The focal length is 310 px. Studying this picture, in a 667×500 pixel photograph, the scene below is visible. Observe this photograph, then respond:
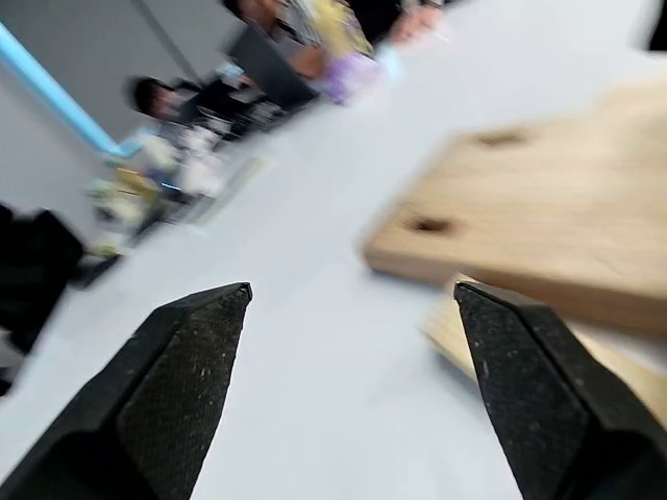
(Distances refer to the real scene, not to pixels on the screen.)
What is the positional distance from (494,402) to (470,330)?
0.059ft

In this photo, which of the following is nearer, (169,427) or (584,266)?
(169,427)

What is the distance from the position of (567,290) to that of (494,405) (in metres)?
0.080

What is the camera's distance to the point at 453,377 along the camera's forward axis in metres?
0.147

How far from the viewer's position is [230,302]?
85 mm

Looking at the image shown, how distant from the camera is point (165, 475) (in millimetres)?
57

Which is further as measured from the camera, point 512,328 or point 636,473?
point 512,328

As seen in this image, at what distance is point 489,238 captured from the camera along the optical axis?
0.538 ft

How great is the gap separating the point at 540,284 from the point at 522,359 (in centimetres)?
8.8

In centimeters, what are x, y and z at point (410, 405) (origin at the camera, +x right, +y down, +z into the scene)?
(3.2, 6.4, 14.8)

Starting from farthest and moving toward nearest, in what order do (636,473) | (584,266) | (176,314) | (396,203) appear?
1. (396,203)
2. (584,266)
3. (176,314)
4. (636,473)

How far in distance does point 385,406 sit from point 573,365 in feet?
0.365

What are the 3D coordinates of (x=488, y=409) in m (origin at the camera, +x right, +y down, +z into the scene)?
(0.037, 0.036, 0.081)

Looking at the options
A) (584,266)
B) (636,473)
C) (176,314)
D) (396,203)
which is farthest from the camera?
(396,203)

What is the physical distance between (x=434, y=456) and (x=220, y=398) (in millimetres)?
94

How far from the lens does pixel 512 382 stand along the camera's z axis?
6.9cm

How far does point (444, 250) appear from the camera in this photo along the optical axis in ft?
0.573

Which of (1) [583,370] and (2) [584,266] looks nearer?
(1) [583,370]

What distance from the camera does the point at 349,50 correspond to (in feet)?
2.245

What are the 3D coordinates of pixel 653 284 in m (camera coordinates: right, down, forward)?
(0.109, 0.005, 0.109)

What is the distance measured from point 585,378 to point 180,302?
8.3cm

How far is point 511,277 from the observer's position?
0.479 feet

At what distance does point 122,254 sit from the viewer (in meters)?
0.745
